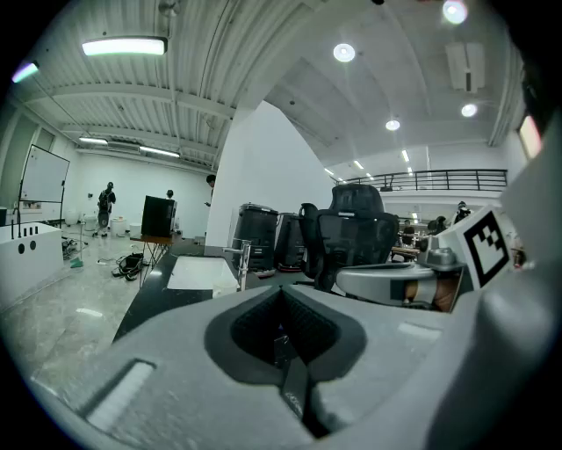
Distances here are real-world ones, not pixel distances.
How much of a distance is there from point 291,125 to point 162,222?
359.2 cm

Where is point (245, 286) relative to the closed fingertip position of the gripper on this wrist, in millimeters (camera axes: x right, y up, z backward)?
(-164, -230, -437)

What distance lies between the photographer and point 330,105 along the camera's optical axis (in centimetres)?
333.1

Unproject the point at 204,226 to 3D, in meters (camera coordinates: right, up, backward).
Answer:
(-2.668, -0.129, -4.266)

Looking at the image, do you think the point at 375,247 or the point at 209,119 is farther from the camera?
the point at 209,119

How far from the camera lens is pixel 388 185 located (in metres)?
5.66

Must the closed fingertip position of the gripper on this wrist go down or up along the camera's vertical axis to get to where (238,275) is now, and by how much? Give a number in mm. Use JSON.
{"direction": "down", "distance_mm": 224}

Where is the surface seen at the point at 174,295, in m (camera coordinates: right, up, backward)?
(-0.357, -0.247, -0.342)

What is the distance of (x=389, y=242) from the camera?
57.7 centimetres

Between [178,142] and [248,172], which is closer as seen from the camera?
[248,172]

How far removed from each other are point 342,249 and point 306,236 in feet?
2.32

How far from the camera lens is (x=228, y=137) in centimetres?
149.8

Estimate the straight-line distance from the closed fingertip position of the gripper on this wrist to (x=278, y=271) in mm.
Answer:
2285

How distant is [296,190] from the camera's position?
2909 millimetres

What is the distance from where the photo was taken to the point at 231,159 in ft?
5.03

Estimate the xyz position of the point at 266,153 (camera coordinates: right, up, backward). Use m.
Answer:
(-0.266, 1.327, -2.357)

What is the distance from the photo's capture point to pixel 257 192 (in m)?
2.17

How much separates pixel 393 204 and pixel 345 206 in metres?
7.21

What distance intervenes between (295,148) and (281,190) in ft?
4.39

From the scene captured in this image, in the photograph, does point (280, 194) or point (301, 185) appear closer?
point (280, 194)

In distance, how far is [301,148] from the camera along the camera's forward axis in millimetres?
3245

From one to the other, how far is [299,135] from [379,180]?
18.000ft

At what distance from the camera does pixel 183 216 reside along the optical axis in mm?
3831

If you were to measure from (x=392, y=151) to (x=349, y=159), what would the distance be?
205.3 centimetres

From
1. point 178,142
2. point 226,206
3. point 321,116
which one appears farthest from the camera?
point 321,116

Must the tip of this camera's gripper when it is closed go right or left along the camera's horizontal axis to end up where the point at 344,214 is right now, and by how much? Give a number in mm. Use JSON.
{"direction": "right", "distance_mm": 347}

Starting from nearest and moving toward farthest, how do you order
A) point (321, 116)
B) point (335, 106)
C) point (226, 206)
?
1. point (226, 206)
2. point (335, 106)
3. point (321, 116)
